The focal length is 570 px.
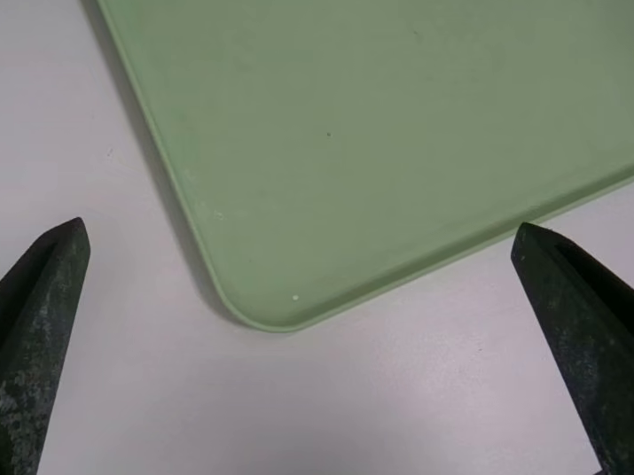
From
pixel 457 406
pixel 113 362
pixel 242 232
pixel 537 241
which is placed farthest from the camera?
pixel 457 406

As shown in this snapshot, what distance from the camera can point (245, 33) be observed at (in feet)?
1.00

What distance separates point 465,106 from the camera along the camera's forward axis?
33.5 centimetres

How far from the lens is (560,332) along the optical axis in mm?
112

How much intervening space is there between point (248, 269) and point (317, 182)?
0.06m

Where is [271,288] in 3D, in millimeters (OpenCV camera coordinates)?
(-24, 26, 291)

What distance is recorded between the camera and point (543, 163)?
34.3 cm

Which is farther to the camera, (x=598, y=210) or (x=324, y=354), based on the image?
(x=598, y=210)

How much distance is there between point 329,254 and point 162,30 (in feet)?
0.48

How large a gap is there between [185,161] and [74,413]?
135 mm

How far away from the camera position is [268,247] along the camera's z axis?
294 millimetres

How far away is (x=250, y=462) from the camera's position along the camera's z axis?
27.8cm

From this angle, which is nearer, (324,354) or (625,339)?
(625,339)

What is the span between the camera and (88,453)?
0.26 m

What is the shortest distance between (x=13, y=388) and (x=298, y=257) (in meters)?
0.22

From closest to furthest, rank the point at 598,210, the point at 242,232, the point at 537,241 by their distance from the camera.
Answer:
the point at 537,241 < the point at 242,232 < the point at 598,210

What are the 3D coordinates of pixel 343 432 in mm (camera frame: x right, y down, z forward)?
(13, 100, 293)

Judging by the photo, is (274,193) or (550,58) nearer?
(274,193)

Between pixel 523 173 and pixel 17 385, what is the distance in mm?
310

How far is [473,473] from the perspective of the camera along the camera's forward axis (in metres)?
0.31

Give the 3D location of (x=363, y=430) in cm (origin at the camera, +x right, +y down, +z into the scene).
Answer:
(2.3, 10.0, 29.6)

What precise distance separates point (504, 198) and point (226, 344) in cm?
17.5

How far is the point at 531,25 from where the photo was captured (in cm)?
35.4
